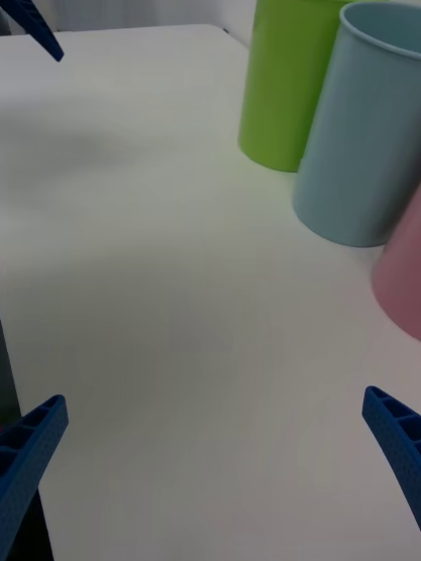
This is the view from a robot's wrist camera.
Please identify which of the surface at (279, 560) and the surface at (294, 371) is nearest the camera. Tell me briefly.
The surface at (279, 560), I think.

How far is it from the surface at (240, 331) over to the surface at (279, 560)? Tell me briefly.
My estimate is 19.6 cm.

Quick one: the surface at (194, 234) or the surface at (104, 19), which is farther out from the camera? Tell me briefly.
The farther one is the surface at (104, 19).

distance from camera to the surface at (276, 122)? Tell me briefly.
I'd say 54.4 cm.

